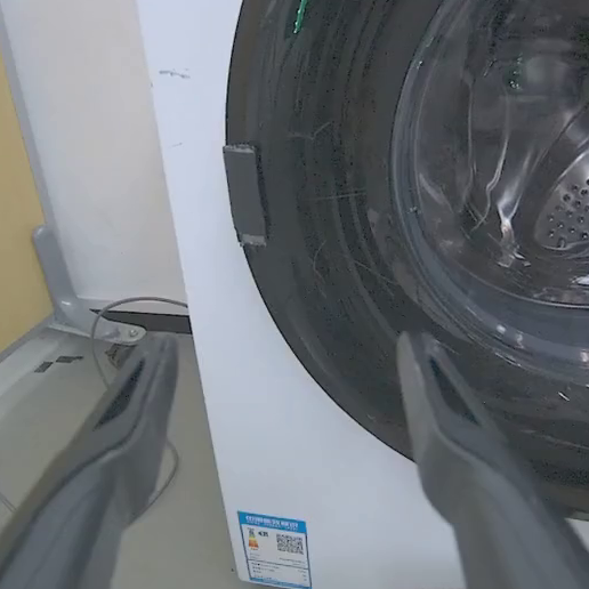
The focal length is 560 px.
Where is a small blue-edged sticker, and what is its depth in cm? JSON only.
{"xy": [275, 538], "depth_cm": 55.1}
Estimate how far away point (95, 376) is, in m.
1.040
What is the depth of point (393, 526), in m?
0.504
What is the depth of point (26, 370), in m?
1.065
